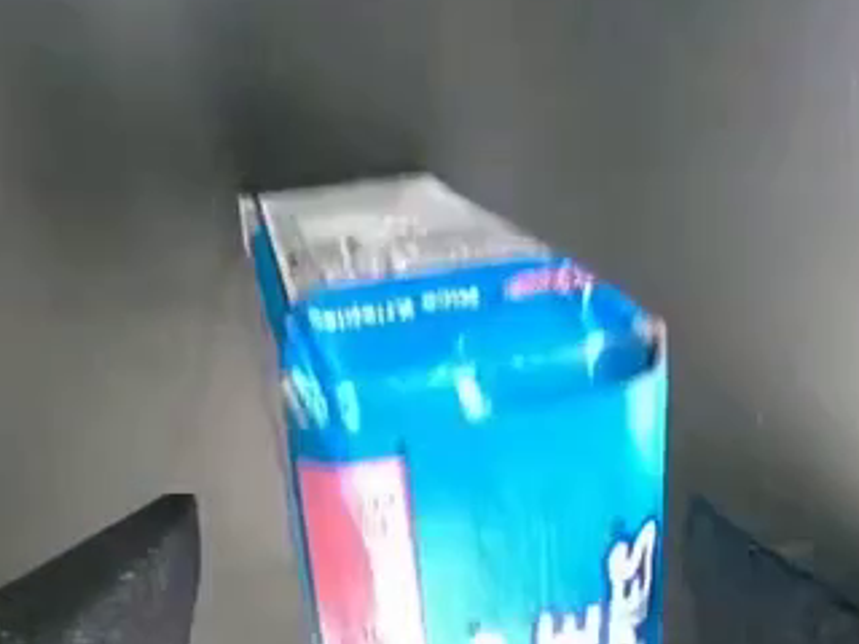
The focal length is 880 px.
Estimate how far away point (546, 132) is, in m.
0.20
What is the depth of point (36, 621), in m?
0.07
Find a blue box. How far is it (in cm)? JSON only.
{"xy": [476, 379], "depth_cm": 8.6}
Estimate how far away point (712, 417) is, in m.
0.23
